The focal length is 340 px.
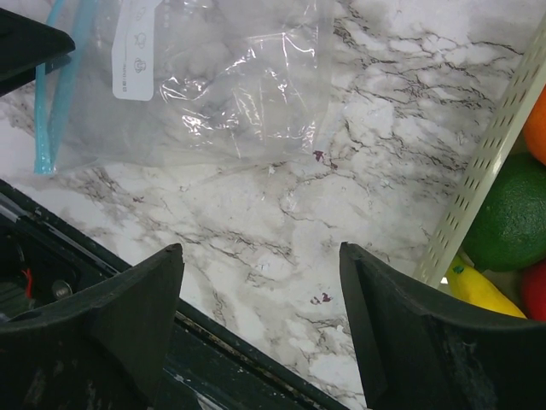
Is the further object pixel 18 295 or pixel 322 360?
pixel 18 295

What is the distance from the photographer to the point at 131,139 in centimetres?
34.8

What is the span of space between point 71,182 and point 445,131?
391 mm

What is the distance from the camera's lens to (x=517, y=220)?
0.211m

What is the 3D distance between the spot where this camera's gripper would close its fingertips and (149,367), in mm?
63

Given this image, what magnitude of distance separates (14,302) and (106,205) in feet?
0.703

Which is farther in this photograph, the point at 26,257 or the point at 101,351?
the point at 26,257

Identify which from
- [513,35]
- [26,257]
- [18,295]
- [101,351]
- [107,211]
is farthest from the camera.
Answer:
[18,295]

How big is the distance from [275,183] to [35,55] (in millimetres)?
208

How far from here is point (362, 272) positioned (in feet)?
0.371

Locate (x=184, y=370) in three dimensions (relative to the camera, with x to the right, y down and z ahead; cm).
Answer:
(-10.6, 19.0, 38.8)

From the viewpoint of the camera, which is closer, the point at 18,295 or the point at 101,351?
the point at 101,351

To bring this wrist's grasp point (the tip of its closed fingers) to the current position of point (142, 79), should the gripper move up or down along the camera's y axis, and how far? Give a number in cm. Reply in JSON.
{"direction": "up", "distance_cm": 10.7}

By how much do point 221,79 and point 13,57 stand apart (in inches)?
6.11

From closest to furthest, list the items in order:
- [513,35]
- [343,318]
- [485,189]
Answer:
1. [485,189]
2. [513,35]
3. [343,318]

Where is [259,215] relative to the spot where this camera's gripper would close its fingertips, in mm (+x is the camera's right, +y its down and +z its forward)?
(-10, -12, 177)

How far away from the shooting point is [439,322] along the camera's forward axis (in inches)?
2.40

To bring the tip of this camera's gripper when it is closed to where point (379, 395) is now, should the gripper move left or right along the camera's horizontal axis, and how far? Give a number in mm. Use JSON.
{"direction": "right", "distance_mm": 36}

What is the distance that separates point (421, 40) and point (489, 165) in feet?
0.408

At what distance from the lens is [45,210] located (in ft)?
1.325

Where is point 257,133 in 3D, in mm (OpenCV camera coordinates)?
(-17, -68, 311)

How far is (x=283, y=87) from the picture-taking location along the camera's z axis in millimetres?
296

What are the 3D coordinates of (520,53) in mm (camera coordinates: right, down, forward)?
(182, -114, 245)

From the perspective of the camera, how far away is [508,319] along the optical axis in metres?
0.066

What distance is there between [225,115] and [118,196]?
0.155 m

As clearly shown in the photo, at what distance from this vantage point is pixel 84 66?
0.346 meters

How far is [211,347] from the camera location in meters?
0.374
